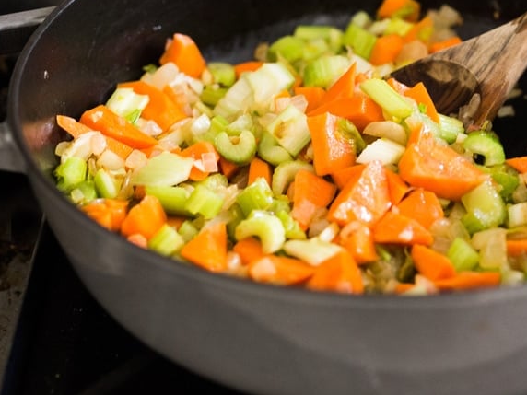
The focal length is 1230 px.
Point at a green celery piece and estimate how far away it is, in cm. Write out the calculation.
Position in the image: (311, 249)
Edges: (285, 248), (338, 251)
Size in the image = √((338 − 285)² + (251 − 248)²) = 53 px
True size ≈ 1.9 cm
Depth = focal length × true size ÷ size in the image = 1230 × 1.9 ÷ 53 = 44.1 cm
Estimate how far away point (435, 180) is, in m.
0.467
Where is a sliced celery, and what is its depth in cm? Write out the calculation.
Position in the image: (164, 170)
Edges: (131, 180), (193, 161)
Size in the image = √((193 − 131)² + (180 − 161)²) = 65 px
True size ≈ 2.6 cm
Depth = focal length × true size ÷ size in the image = 1230 × 2.6 ÷ 65 = 49.2 cm
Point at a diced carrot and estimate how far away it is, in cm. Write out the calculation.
Position in the image: (438, 168)
Edges: (404, 151), (476, 186)
Size in the image = √((476 − 404)² + (186 − 151)²) = 80 px
True size ≈ 3.1 cm
Depth = focal length × true size ÷ size in the image = 1230 × 3.1 ÷ 80 = 47.7 cm
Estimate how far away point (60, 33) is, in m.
0.489
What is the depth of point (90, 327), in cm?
46.3
